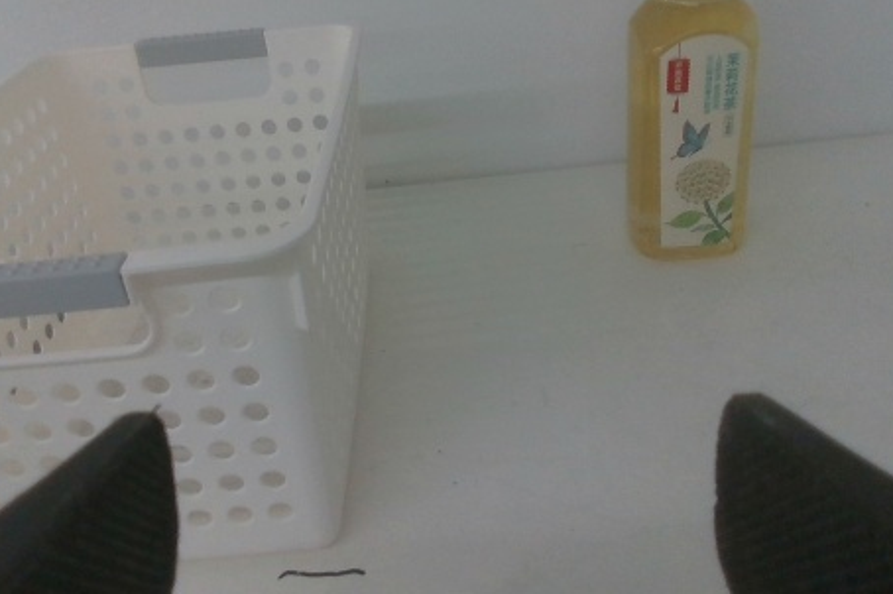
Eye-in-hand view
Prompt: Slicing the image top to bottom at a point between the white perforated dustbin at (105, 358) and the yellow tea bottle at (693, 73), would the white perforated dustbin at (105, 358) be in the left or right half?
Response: left

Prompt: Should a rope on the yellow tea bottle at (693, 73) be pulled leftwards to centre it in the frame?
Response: yes

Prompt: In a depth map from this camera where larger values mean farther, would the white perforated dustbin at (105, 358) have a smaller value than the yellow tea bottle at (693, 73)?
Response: yes

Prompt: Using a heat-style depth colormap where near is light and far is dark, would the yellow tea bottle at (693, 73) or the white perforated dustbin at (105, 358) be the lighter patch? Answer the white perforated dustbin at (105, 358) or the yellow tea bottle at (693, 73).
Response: the white perforated dustbin

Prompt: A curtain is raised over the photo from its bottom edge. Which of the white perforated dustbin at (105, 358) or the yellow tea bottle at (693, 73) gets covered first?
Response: the white perforated dustbin

